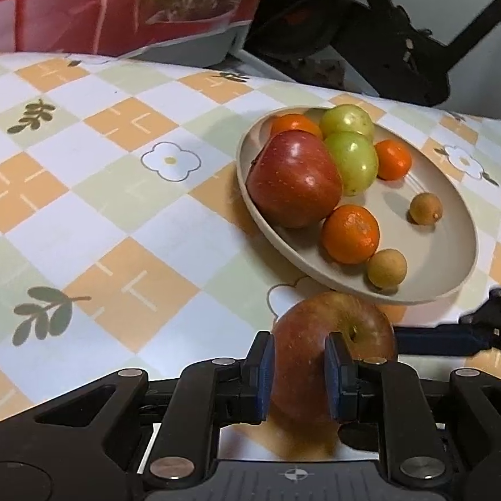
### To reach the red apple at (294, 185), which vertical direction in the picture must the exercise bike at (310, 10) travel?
down

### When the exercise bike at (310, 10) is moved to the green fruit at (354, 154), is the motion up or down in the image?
down

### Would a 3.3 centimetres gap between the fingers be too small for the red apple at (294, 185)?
yes

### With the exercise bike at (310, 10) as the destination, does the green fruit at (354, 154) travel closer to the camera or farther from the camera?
farther

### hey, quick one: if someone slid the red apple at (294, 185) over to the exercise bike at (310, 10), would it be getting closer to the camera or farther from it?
farther

